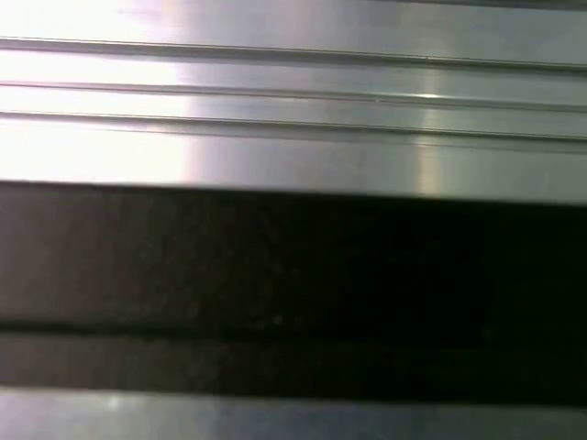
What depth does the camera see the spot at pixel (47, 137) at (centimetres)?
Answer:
19.2
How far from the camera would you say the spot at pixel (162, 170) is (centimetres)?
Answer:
19.3
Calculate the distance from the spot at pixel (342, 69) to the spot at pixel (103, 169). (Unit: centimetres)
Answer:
13.8
